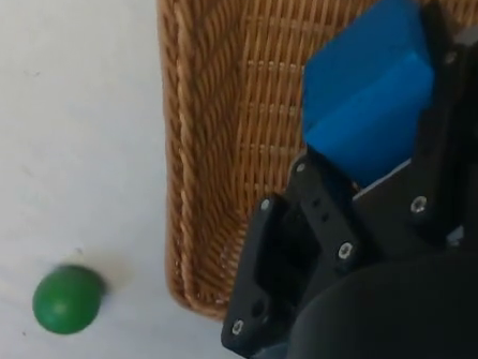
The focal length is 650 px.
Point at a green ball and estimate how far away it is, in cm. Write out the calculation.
Pixel: (66, 297)
Edge pixels: (37, 286), (98, 311)
Size in pixels = sqrt((98 - 37)**2 + (311 - 286)**2) = 66 px
True size ~ 4.3 cm
Distance from the camera = focal length * true size / size in pixels = 650 * 4.3 / 66 = 42.3 cm
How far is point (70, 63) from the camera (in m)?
0.353
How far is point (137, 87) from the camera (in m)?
0.361
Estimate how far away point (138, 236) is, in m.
0.435
